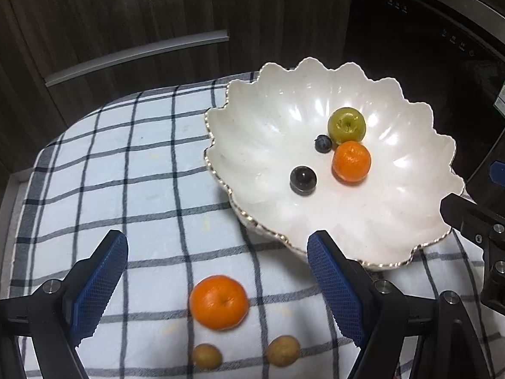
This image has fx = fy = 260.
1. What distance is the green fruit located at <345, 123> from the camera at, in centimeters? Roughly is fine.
27 centimeters.
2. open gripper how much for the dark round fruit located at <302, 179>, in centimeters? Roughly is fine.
3 centimeters.
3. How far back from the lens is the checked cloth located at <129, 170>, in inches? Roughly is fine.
12 inches.
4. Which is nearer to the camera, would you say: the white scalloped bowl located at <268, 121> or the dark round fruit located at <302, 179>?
The dark round fruit.
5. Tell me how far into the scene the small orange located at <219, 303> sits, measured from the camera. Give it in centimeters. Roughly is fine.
18 centimeters.
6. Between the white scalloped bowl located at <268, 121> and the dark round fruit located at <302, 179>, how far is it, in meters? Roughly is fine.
0.10 meters.
